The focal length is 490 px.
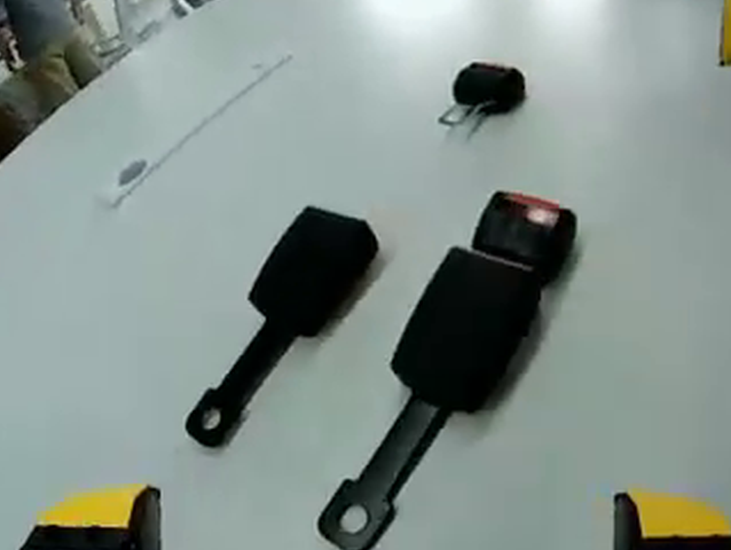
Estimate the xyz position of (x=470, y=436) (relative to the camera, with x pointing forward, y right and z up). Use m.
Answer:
(0.220, 0.050, -0.078)

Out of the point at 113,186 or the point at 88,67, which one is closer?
the point at 113,186

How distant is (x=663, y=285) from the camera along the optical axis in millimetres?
238

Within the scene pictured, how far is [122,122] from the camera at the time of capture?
0.60m

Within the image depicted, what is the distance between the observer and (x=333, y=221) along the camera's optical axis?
297mm

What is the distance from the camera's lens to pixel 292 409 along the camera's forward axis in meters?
0.26

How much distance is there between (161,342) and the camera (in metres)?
0.31

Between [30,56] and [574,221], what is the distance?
10.058 feet

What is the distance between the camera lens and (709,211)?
0.844 ft

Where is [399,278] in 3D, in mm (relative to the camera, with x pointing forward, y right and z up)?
(293, 21, -2)

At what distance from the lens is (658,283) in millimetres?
239

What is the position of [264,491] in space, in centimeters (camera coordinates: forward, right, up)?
(22.8, -5.2, -11.1)

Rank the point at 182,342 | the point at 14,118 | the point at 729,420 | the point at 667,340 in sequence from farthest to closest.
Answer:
the point at 14,118 > the point at 182,342 > the point at 667,340 > the point at 729,420

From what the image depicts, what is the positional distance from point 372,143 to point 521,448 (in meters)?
0.27

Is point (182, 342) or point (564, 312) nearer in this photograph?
point (564, 312)

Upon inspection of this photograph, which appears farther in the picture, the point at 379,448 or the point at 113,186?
the point at 113,186

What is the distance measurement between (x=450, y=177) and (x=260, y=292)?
0.513 feet

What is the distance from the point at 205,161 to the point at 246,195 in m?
0.09

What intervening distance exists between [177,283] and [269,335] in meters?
0.11

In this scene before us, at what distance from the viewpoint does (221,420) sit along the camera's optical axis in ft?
0.83

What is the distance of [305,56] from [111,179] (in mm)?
277

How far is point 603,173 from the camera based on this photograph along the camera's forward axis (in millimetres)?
303

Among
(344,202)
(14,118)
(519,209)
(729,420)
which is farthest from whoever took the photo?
(14,118)
